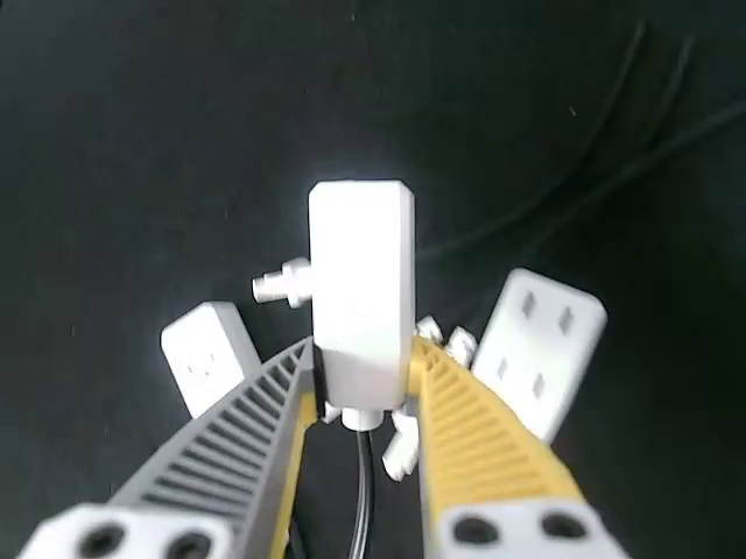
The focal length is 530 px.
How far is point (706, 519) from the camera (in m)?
0.160
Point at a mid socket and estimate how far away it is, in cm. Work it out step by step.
Position in the image: (361, 285)
Opposite edges: (361, 181), (361, 409)
Size in the image = 409 - 181 = 228 px
True size ~ 5.3 cm
Depth = focal length * true size / size in the image = 530 * 5.3 / 228 = 12.3 cm
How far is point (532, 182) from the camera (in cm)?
19.8
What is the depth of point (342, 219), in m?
0.120
